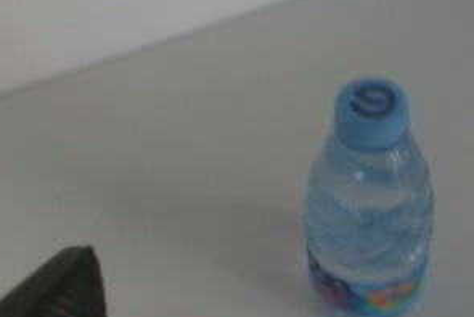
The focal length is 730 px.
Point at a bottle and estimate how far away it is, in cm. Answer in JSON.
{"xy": [368, 208], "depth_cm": 32.0}
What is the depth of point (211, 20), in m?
0.578
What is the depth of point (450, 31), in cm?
56.7
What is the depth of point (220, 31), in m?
0.589
